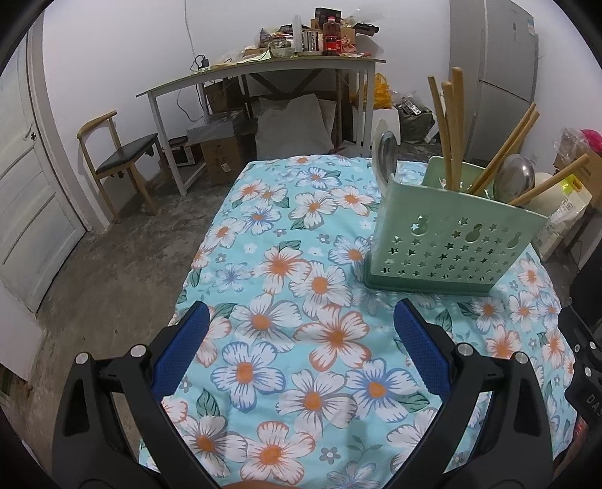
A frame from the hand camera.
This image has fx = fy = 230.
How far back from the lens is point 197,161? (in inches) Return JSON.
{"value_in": 65.1}

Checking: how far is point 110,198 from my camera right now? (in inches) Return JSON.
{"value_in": 46.4}

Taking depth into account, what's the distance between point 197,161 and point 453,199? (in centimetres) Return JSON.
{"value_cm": 188.3}

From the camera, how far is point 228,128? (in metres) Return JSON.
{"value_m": 1.137}

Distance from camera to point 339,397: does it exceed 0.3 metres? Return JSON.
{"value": false}

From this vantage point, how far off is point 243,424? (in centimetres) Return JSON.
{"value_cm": 15.2}

